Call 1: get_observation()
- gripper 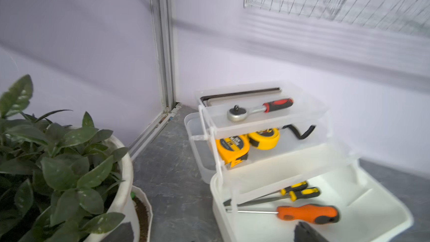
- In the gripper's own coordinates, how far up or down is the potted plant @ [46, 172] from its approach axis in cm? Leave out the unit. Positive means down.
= -2.4
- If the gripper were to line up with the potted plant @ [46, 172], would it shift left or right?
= left
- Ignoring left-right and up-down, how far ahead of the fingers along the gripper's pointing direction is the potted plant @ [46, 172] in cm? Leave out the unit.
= 2.2
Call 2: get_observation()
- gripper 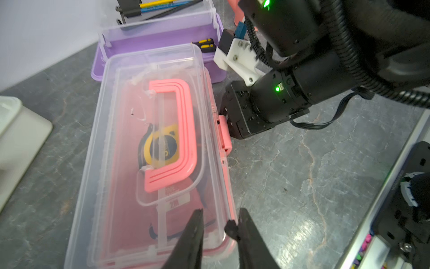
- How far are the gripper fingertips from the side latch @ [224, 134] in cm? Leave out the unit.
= 10.4
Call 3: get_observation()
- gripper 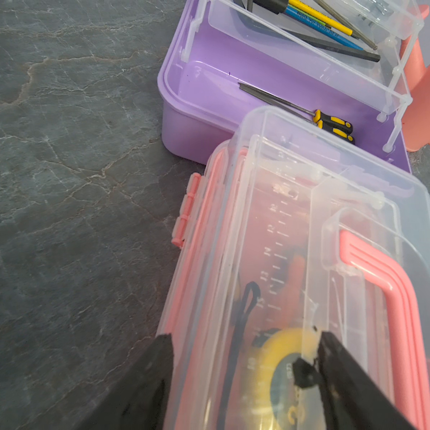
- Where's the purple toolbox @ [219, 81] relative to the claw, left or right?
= left
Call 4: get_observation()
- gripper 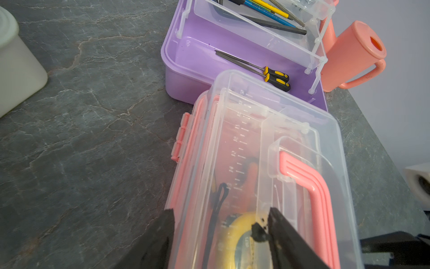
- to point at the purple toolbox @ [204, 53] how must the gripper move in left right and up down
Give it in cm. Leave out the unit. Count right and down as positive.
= (-2.3, -8.4)
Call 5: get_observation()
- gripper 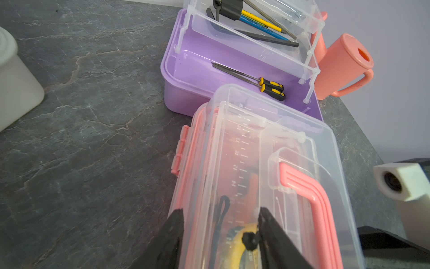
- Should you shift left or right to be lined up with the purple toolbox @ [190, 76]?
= left
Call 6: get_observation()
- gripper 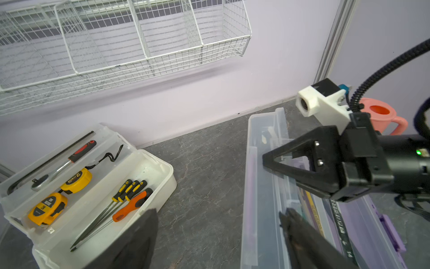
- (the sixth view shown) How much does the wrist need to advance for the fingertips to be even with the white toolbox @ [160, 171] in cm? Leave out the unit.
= 29.3
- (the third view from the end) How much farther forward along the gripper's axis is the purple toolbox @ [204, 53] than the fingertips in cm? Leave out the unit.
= 26.8
